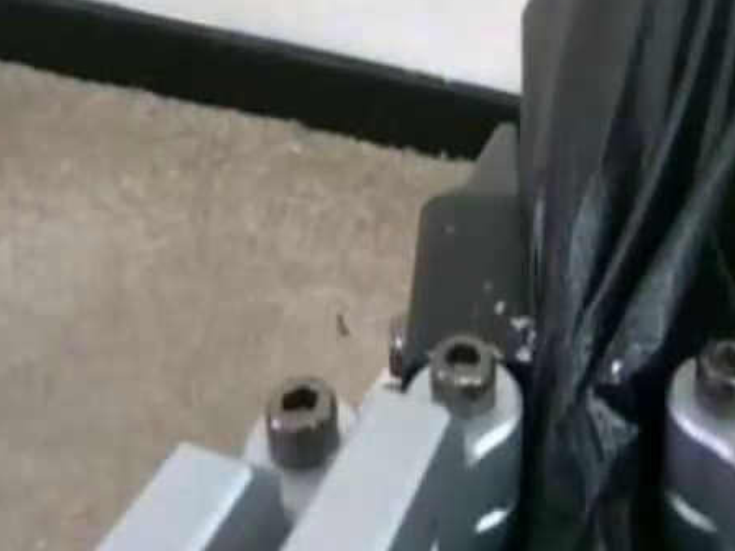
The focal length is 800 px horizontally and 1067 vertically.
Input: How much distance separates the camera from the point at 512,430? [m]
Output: 0.095 m
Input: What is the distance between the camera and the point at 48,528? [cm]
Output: 47.2 cm
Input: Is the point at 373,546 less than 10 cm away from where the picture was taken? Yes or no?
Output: yes
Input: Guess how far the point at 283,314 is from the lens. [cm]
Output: 55.0 cm
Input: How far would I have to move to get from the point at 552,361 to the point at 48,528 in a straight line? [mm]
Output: 429 mm
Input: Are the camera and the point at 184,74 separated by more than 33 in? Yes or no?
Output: no
